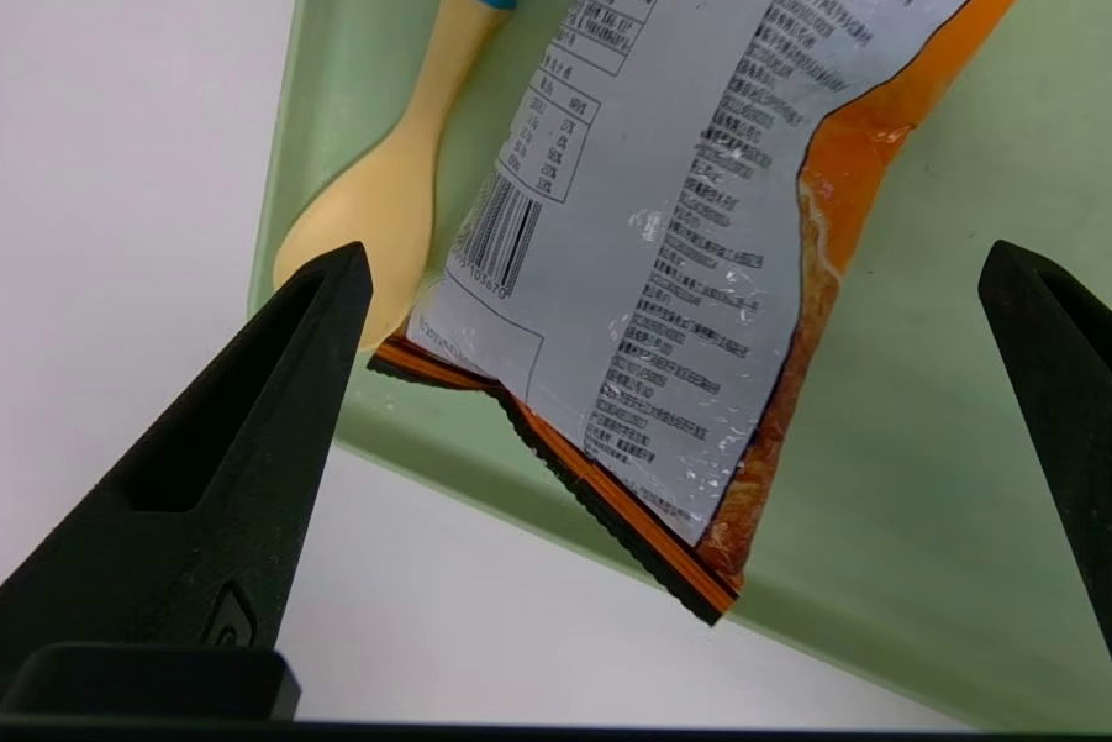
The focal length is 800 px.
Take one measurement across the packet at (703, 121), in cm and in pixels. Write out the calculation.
True size ≈ 6.8 cm
Edges: (551, 40), (868, 209)
Size in pixels = √((868 − 551)² + (209 − 40)²) = 359 px
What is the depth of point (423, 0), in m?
0.202
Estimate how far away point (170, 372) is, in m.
0.260
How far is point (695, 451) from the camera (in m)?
0.149
